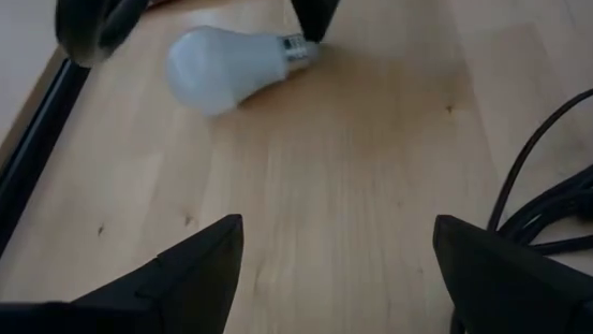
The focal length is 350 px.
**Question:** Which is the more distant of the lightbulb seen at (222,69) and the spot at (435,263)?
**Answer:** the lightbulb seen at (222,69)

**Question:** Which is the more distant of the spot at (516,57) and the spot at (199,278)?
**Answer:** the spot at (516,57)

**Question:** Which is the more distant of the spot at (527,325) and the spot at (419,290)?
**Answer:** the spot at (419,290)

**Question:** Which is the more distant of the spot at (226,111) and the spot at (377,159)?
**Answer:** the spot at (226,111)

